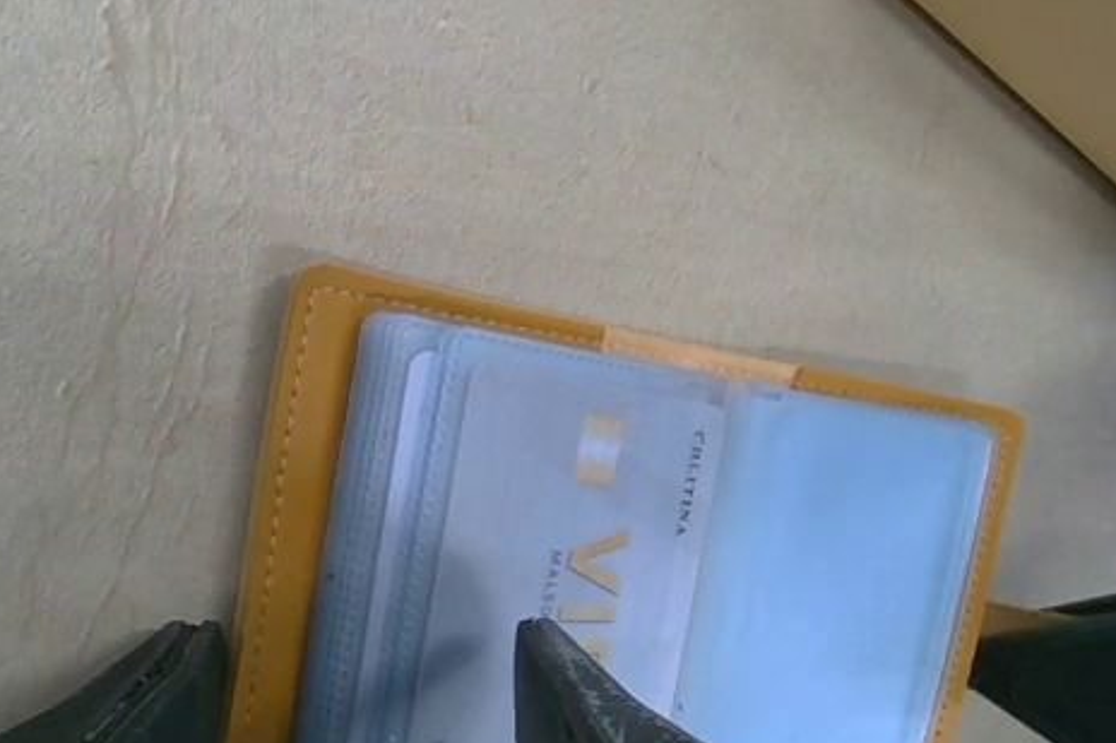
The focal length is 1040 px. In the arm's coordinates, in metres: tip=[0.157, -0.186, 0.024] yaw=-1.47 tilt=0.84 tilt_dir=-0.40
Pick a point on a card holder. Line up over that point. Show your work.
Card holder: at (357, 477)
Spot straight below the gripper: (362, 642)
Gap right in the image ≈ 0.000 m
Gap up in the image ≈ 0.024 m
Image right, in the arm's axes = (cos(yaw), sin(yaw)) = (cos(-1.47), sin(-1.47)) = (0.101, -0.995)
Image up, in the arm's axes = (-sin(yaw), cos(yaw)) = (0.995, 0.101)
Move = gap right × image right + gap up × image up = 0.000 × (0.101, -0.995) + 0.024 × (0.995, 0.101) = (0.024, 0.002) m
Target = tip + move = (0.157, -0.186) + (0.024, 0.002) = (0.181, -0.184) m
Length of the move = √(0.024² + 0.002²) = 0.024 m
Lined up before the move (within 0.02 m)? 0.024 ≥ 0.02, so no
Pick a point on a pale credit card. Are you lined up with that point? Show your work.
Pale credit card: at (585, 453)
Spot straight below the gripper: (362, 642)
Gap right in the image ≈ 0.038 m
Gap up in the image ≈ 0.025 m
Image right, in the arm's axes = (cos(yaw), sin(yaw)) = (cos(-1.47), sin(-1.47)) = (0.101, -0.995)
Image up, in the arm's axes = (-sin(yaw), cos(yaw)) = (0.995, 0.101)
Move = gap right × image right + gap up × image up = 0.038 × (0.101, -0.995) + 0.025 × (0.995, 0.101) = (0.029, -0.035) m
Target = tip + move = (0.157, -0.186) + (0.029, -0.035) = (0.186, -0.221) m
Length of the move = √(0.029² + (-0.035)²) = 0.045 m
Lined up (within 0.02 m)? 0.045 ≥ 0.02, so no
